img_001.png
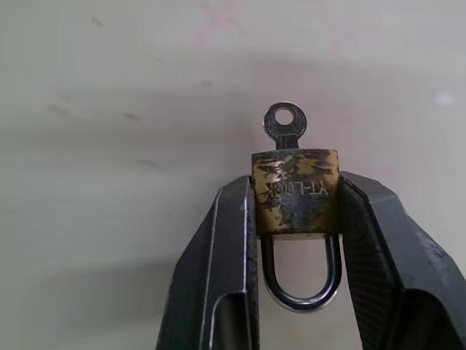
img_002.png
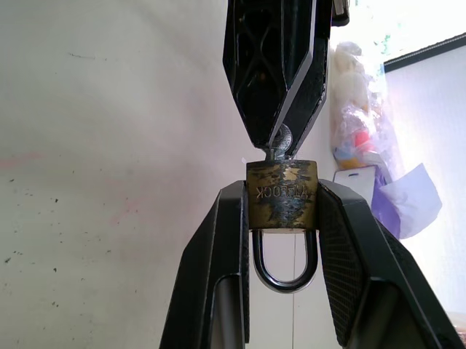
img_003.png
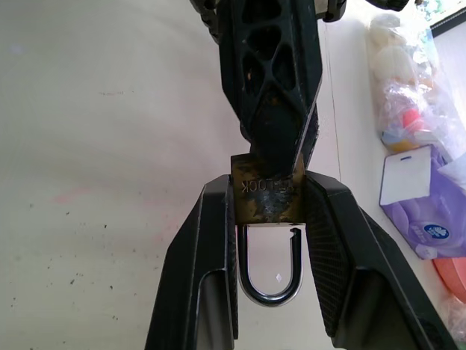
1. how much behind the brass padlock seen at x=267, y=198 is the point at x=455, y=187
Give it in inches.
The difference in camera distance, the point at x=455, y=187 minus the brass padlock seen at x=267, y=198, is 9.6 inches.
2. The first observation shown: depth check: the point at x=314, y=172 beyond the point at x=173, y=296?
yes
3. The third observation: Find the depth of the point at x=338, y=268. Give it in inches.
By my estimate, the point at x=338, y=268 is 2.5 inches from the camera.
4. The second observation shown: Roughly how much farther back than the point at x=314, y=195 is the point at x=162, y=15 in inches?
Along the optical axis, the point at x=162, y=15 lies beyond the point at x=314, y=195 by 3.7 inches.
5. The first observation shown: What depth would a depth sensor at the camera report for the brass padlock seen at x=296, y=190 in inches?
The estimated depth of the brass padlock seen at x=296, y=190 from the camera is 3.5 inches.
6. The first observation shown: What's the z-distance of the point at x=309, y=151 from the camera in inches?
Looking through the camera, the point at x=309, y=151 is about 3.6 inches away.
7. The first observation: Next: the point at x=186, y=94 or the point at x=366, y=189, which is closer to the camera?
Of the two, the point at x=186, y=94 and the point at x=366, y=189, the one nearest the camera is the point at x=366, y=189.
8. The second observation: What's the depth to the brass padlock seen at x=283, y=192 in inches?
The estimated depth of the brass padlock seen at x=283, y=192 from the camera is 3.6 inches.
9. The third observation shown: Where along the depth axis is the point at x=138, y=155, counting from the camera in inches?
The estimated depth of the point at x=138, y=155 from the camera is 6.4 inches.
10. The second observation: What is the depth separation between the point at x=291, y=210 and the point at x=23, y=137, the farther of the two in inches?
The depth gap between the point at x=291, y=210 and the farther point at x=23, y=137 is 0.8 inches.
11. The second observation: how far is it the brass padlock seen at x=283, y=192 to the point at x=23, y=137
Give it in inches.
Measured in 3D, the distance from the brass padlock seen at x=283, y=192 to the point at x=23, y=137 is 3.9 inches.
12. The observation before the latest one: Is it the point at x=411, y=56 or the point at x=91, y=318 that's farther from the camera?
Of the point at x=411, y=56 and the point at x=91, y=318, the camera is farther from the point at x=411, y=56.
